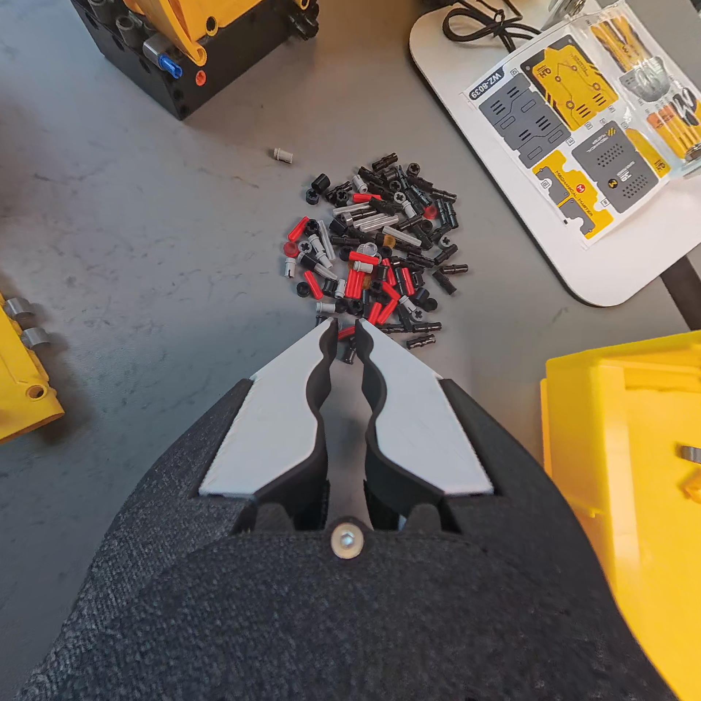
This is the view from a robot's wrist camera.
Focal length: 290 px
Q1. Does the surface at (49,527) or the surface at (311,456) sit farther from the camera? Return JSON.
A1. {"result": "surface at (49,527)"}

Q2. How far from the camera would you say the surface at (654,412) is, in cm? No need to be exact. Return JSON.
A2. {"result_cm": 18}

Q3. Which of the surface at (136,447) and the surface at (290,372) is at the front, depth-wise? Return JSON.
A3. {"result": "surface at (290,372)"}

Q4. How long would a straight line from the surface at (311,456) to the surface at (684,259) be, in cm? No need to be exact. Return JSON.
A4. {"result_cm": 29}

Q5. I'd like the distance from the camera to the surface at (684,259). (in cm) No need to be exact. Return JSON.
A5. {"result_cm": 20}

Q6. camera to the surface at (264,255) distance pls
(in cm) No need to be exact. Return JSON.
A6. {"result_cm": 16}

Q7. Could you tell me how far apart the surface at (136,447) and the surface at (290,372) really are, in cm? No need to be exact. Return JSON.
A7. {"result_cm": 10}

